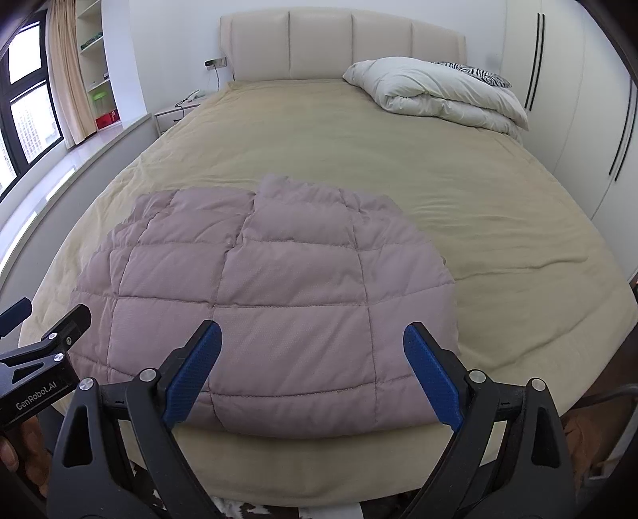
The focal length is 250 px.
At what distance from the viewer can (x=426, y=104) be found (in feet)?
2.256

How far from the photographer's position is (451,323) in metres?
0.169

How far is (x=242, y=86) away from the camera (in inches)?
46.52

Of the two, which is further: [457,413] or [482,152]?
[482,152]

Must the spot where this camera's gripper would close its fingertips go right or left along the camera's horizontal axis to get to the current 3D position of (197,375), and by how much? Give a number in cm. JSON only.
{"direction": "left", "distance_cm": 4.6}

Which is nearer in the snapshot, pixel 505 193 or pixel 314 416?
pixel 314 416

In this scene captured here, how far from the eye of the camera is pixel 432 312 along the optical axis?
17.4 cm

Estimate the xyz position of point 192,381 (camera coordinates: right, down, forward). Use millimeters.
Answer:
(-45, 44, 78)

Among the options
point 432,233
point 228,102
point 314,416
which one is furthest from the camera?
point 228,102

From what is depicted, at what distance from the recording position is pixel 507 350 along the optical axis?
175 mm

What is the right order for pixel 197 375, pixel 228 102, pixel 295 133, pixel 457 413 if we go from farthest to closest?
pixel 228 102 > pixel 295 133 > pixel 197 375 > pixel 457 413

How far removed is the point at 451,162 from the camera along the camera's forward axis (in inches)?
19.35

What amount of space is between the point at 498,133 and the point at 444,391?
1.125 metres

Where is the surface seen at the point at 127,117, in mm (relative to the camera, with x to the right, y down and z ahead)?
(-1509, -1175, 1326)

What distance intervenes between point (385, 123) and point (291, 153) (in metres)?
0.354

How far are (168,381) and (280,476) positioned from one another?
0.141 metres

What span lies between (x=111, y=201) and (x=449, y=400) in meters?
0.648

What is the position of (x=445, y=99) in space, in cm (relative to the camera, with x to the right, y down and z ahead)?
(47.9, -59.4, 67.1)

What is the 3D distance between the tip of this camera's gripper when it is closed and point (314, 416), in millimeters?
69

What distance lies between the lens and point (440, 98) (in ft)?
2.205

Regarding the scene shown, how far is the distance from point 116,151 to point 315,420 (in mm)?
1799

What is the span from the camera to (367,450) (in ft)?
0.480

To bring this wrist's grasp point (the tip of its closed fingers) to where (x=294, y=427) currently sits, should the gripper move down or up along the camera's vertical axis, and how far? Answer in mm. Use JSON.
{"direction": "down", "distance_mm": 78}

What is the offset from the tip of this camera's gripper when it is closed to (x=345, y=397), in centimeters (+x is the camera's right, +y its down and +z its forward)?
(2.0, 5.2, 1.9)

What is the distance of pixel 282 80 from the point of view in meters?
1.251

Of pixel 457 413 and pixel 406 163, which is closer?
pixel 457 413

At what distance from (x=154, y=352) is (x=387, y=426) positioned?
0.612 feet
